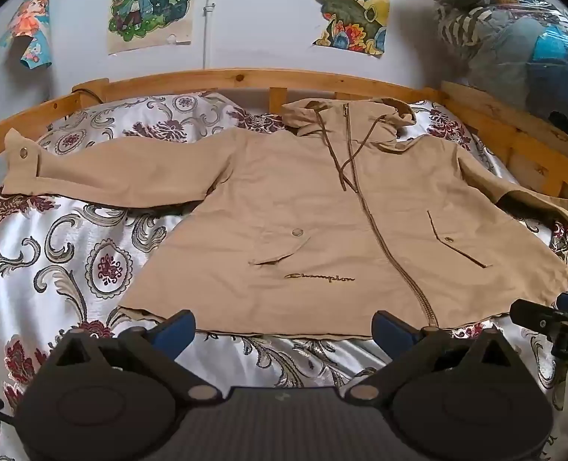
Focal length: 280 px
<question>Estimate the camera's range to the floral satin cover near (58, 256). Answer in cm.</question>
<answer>~22.3 cm</answer>
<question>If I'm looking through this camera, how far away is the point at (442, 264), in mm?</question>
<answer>~333 mm</answer>
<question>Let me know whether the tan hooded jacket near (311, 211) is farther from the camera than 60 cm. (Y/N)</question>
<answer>N</answer>
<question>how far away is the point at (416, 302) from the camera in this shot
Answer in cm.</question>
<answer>~25.3 cm</answer>
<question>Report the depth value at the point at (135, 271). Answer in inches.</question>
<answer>~11.3 in</answer>
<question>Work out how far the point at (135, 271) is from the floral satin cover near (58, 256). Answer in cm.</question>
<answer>~9.8 cm</answer>
